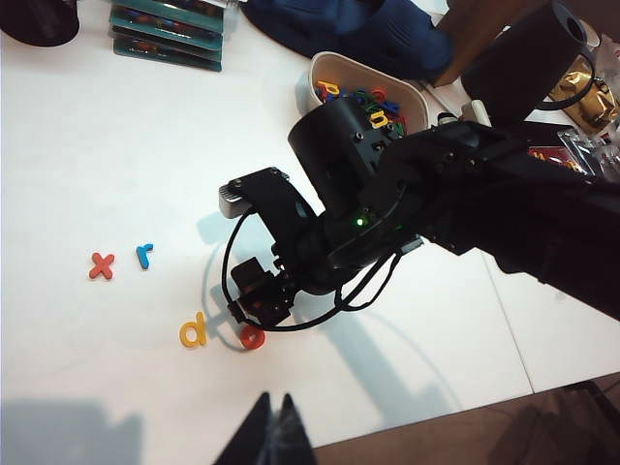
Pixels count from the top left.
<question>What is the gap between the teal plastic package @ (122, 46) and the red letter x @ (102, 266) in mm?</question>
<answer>About 263 mm</answer>
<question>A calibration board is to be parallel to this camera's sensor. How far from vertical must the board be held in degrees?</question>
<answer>About 55°</answer>
